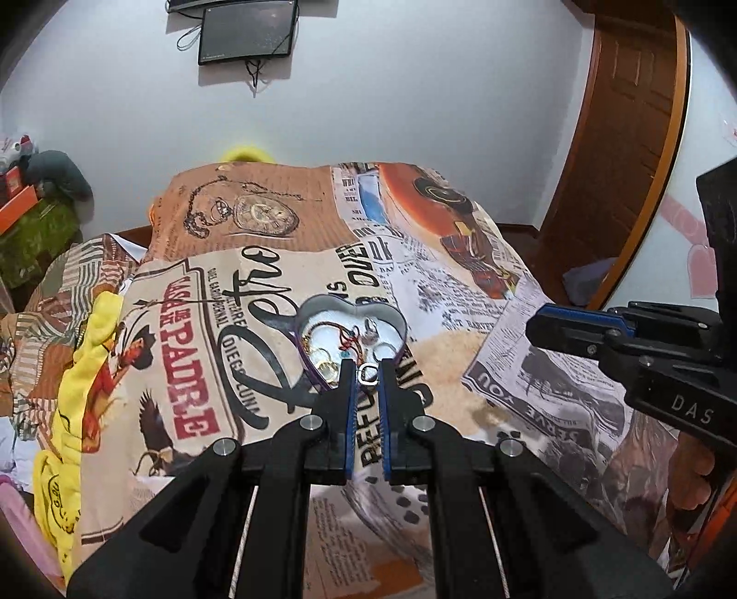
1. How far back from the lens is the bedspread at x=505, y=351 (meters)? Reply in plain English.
The z-distance from the camera to the bedspread at x=505, y=351 is 0.289 m.
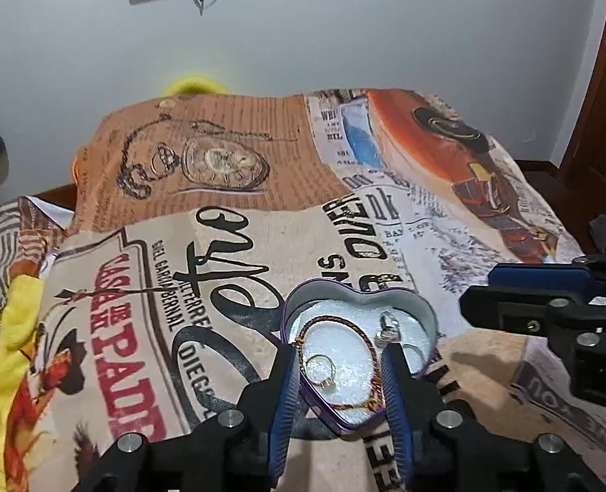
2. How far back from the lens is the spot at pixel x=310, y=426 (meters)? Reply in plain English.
The z-distance from the camera to the spot at pixel x=310, y=426 is 0.193 m.
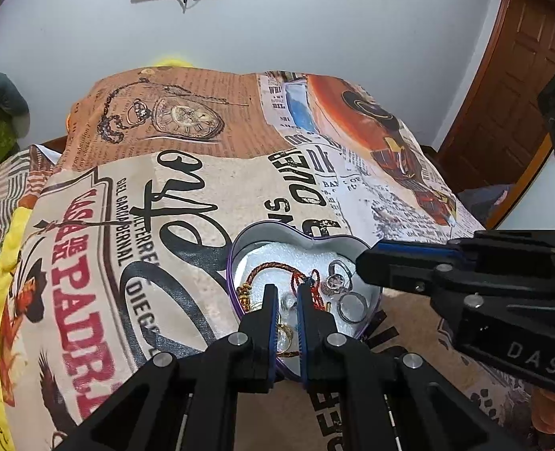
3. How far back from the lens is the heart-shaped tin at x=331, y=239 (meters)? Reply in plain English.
The z-distance from the camera to the heart-shaped tin at x=331, y=239 is 0.167 m.
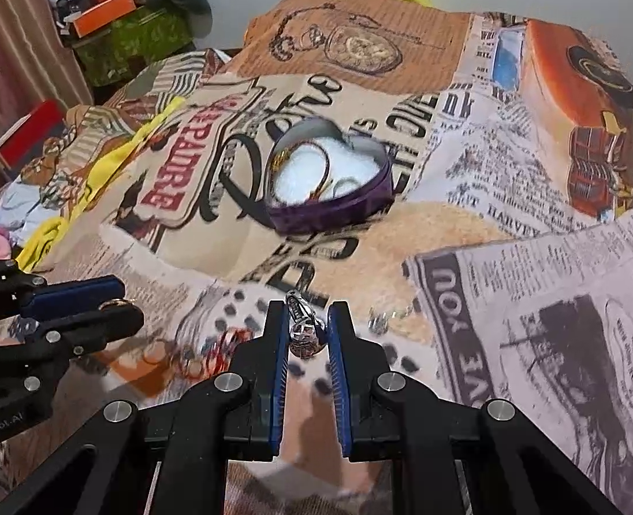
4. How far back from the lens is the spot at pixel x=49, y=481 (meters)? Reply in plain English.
The z-distance from the camera to the spot at pixel x=49, y=481 is 0.042 m.
